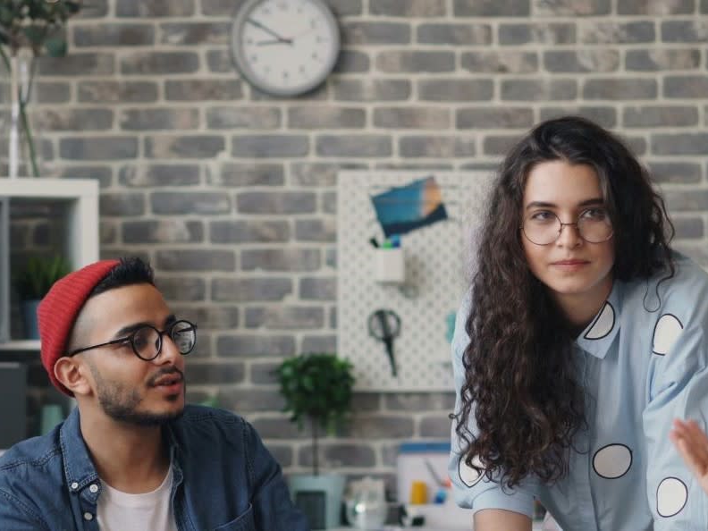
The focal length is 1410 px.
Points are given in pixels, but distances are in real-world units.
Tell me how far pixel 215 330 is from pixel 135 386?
218 cm

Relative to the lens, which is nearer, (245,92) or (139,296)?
(139,296)

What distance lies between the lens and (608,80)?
177 inches

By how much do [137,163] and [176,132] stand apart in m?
0.15

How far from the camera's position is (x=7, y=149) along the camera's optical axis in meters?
4.21

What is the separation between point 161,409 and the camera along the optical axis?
2.14 meters

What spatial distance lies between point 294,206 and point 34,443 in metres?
2.23

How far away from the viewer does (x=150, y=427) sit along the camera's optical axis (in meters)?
2.19

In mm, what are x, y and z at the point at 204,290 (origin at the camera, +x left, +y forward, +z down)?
(461, 4317, 76)

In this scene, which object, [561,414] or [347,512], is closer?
[561,414]

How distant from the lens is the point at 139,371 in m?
2.14

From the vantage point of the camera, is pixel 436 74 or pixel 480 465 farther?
pixel 436 74

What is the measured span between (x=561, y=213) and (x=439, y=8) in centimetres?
240

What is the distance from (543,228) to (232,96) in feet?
7.60

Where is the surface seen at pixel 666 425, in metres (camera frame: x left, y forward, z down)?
(-0.46, 2.10, 0.23)

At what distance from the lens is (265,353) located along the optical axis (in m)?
4.36

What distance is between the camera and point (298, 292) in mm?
4371

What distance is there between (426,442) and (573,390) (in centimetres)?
220

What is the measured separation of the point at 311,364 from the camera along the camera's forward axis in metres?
4.27

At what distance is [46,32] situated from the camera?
4.02 m

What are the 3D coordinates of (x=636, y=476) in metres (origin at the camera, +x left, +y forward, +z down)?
(-0.44, 2.24, 0.33)
